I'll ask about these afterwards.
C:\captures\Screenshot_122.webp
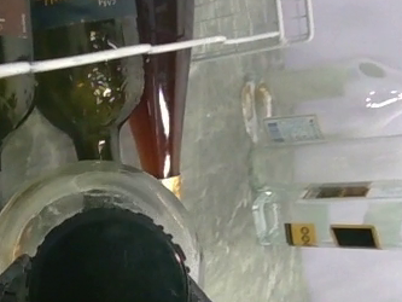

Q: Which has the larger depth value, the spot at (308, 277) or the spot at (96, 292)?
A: Of the spot at (308, 277) and the spot at (96, 292), the one farther from the camera is the spot at (308, 277).
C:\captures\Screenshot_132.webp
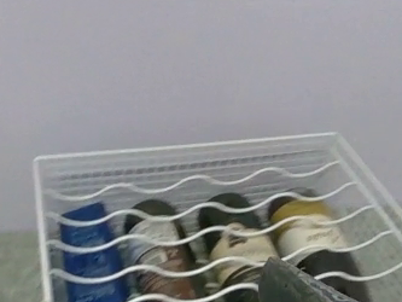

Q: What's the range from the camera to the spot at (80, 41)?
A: The estimated depth of the spot at (80, 41) from the camera is 56.1 cm.
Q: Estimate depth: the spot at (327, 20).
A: Relative to the camera, the spot at (327, 20) sits at a depth of 62.0 cm.
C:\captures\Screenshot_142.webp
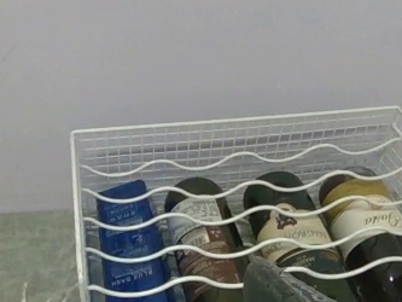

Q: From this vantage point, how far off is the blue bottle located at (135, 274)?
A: By my estimate, the blue bottle located at (135, 274) is 49.0 cm from the camera.
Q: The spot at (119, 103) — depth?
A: The distance between the camera and the spot at (119, 103) comes out to 59.7 cm.
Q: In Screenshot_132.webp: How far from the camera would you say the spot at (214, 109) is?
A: Along the camera's viewing axis, the spot at (214, 109) is 64.9 cm out.
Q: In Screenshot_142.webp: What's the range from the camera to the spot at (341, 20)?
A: The z-distance from the camera to the spot at (341, 20) is 58.7 cm.
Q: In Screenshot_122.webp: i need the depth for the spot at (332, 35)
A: The distance between the lens and the spot at (332, 35) is 82.5 cm.
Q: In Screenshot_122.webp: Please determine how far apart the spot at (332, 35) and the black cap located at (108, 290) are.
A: In the real scene, the spot at (332, 35) and the black cap located at (108, 290) are separated by 76.9 cm, point to point.
